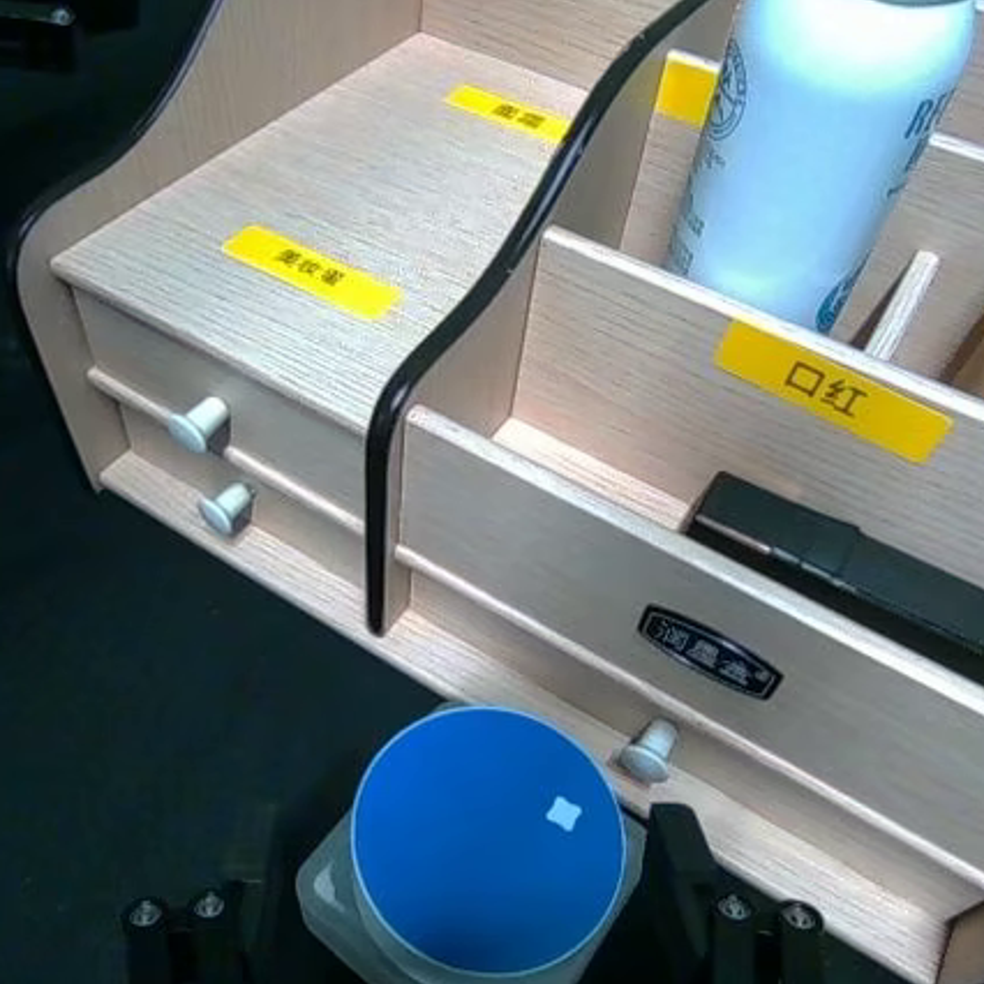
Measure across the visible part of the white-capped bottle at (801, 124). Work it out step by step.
True size ≈ 4.2 cm
Edges: (716, 89), (912, 171)
Apparent size = √((912 − 716)² + (171 − 89)²) = 212 px
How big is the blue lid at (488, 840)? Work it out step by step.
True size ≈ 5.2 cm
Edges: (352, 840), (624, 840)
Apparent size = 624 − 352 = 272 px
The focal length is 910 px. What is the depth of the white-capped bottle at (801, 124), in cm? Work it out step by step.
Distance from the camera = focal length × true size / apparent size = 910 × 4.2 / 212 = 18.0 cm
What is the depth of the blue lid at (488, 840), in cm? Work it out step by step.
Distance from the camera = focal length × true size / apparent size = 910 × 5.2 / 272 = 17.4 cm
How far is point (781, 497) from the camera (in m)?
0.217
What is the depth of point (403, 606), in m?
0.257
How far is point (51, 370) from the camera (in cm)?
25.1
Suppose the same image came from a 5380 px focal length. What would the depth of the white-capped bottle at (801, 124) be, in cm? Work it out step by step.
Distance from the camera = focal length × true size / apparent size = 5380 × 4.2 / 212 = 106.6 cm
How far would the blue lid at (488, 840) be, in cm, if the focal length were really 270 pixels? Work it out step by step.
Distance from the camera = focal length × true size / apparent size = 270 × 5.2 / 272 = 5.2 cm
